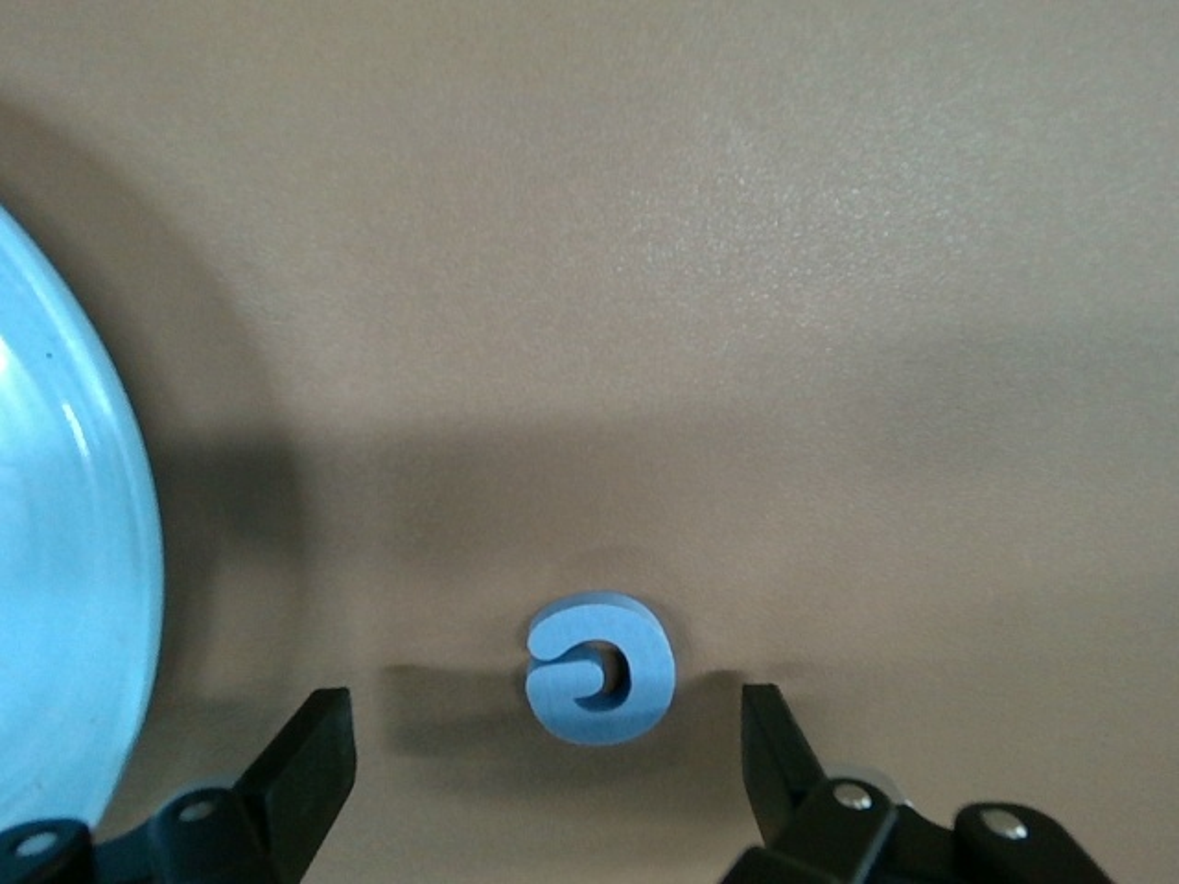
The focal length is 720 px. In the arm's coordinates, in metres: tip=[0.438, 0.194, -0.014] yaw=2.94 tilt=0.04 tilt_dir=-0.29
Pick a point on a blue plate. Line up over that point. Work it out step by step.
Blue plate: at (65, 590)
Going straight down, the gripper lands at: (546, 704)
Error right in the picture ≈ -0.098 m
Error up in the picture ≈ 0.033 m
Picture right, in the arm's axes = (cos(yaw), sin(yaw)) = (cos(2.94), sin(2.94)) = (-0.980, 0.200)
Picture up, in the arm's axes = (-sin(yaw), cos(yaw)) = (-0.200, -0.980)
Move = error right * picture right + error up * picture up = -0.098 * (-0.980, 0.200) + 0.033 * (-0.200, -0.980) = (0.089, -0.052) m
New position = tip + move = (0.438, 0.194) + (0.089, -0.052) = (0.527, 0.142) m
Distance to move = sqrt(0.089^2 + (-0.052)^2) = 0.103 m
Lined up to begin with (within 0.02 m)? 0.103 >= 0.02, so no
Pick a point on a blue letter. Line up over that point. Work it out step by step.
Blue letter: at (603, 669)
Going straight down, the gripper lands at: (546, 704)
Error right in the picture ≈ 0.013 m
Error up in the picture ≈ 0.014 m
Picture right, in the arm's axes = (cos(yaw), sin(yaw)) = (cos(2.94), sin(2.94)) = (-0.980, 0.200)
Picture up, in the arm's axes = (-sin(yaw), cos(yaw)) = (-0.200, -0.980)
Move = error right * picture right + error up * picture up = 0.013 * (-0.980, 0.200) + 0.014 * (-0.200, -0.980) = (-0.016, -0.011) m
New position = tip + move = (0.438, 0.194) + (-0.016, -0.011) = (0.422, 0.183) m
Distance to move = sqrt((-0.016)^2 + (-0.011)^2) = 0.019 m
Lined up to begin with (within 0.02 m)? 0.019 < 0.02, so yes
